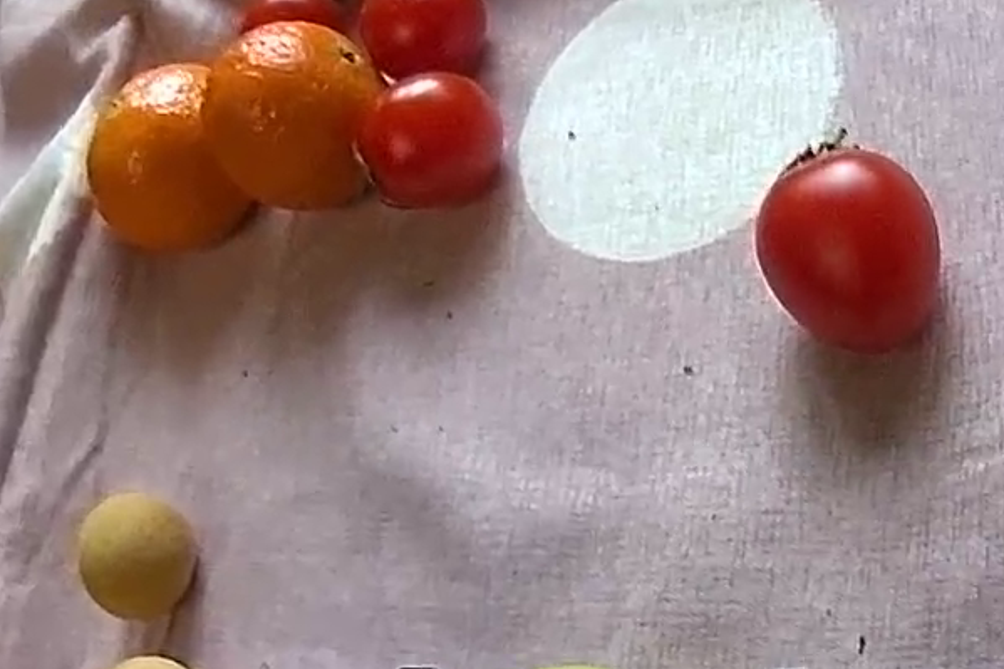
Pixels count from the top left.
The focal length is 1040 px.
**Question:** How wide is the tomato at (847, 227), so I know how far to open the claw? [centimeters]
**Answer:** 2.7 centimeters

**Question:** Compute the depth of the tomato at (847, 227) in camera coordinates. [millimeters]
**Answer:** 141 millimeters

